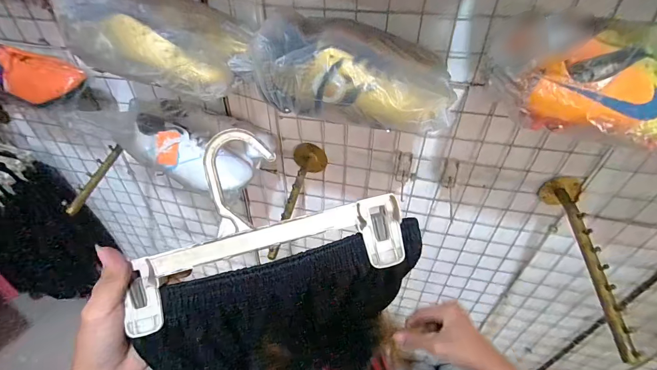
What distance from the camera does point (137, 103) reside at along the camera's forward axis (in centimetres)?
65.6

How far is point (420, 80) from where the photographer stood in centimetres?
39.1

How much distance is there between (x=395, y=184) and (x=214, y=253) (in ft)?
1.595

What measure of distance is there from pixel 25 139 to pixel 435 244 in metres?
1.127

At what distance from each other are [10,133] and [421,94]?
1069 mm

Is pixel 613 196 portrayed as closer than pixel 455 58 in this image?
No

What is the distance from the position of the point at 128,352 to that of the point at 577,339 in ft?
3.677

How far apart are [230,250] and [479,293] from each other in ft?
2.682

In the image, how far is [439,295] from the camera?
883 millimetres

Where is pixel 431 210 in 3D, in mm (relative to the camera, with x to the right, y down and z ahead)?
(235, 58, 706)

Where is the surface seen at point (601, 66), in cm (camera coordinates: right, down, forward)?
(26.8, -11.7, 30.6)

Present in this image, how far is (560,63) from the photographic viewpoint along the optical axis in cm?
31.7

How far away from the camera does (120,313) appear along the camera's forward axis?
0.249m

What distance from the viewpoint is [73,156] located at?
2.813 ft

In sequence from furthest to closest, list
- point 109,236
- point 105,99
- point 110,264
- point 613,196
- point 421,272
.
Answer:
point 109,236 → point 421,272 → point 105,99 → point 613,196 → point 110,264

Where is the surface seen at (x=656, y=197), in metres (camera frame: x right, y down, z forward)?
(0.589, 0.023, 0.558)

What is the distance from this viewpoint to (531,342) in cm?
94.8

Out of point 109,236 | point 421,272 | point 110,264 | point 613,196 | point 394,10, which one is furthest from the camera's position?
point 109,236

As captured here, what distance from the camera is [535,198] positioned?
623mm

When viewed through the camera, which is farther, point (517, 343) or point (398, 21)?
point (517, 343)

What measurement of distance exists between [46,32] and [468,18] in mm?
798

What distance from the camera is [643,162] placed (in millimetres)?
515

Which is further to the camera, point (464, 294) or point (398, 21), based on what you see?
point (464, 294)
